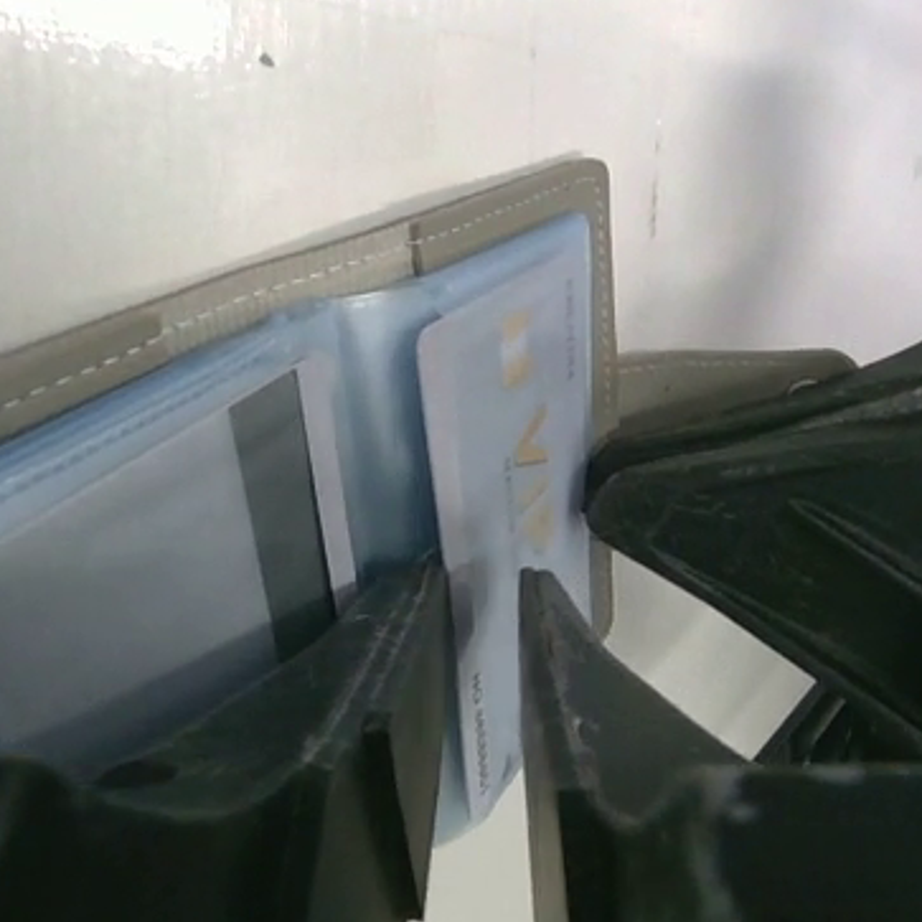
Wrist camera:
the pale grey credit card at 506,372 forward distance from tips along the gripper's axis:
1 in
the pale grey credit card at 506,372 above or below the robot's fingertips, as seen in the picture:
above
